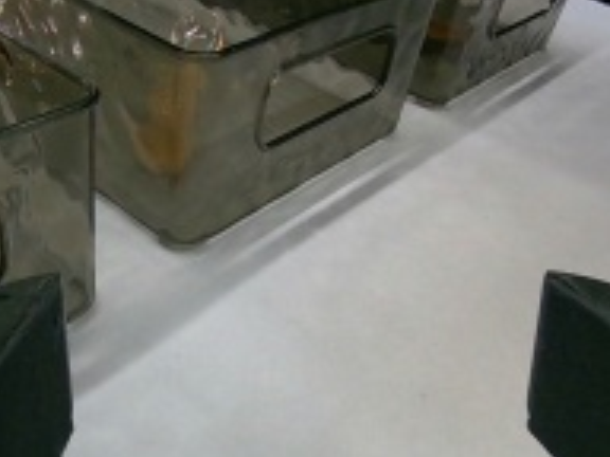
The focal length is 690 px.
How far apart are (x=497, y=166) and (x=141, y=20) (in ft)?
0.708

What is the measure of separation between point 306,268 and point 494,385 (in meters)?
0.076

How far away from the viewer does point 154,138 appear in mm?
227

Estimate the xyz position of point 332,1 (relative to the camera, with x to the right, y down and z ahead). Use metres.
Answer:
(0.012, -0.109, 0.341)

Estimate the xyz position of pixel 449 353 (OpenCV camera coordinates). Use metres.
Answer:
(0.048, 0.042, 0.234)

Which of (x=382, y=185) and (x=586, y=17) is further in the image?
(x=586, y=17)

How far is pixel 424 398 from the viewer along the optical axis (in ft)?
0.707

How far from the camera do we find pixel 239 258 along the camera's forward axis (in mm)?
252

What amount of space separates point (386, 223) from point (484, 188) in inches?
2.38

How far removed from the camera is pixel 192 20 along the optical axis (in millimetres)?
407

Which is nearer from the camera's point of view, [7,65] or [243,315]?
[7,65]

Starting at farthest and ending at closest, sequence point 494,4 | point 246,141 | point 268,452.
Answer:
point 494,4
point 246,141
point 268,452

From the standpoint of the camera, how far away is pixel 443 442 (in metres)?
0.204

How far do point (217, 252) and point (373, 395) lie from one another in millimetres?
79

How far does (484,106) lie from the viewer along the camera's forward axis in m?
0.386

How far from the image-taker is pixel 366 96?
0.301 metres

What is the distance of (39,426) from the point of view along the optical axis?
8.2 cm

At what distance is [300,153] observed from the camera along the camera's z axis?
276 millimetres

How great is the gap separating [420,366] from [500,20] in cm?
22.5

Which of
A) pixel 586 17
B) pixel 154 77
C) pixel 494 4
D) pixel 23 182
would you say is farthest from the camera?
pixel 586 17

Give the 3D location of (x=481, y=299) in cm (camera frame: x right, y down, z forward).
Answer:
(6.4, 2.7, 25.8)

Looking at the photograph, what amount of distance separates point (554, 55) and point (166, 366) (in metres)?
0.360

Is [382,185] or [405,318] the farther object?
[382,185]
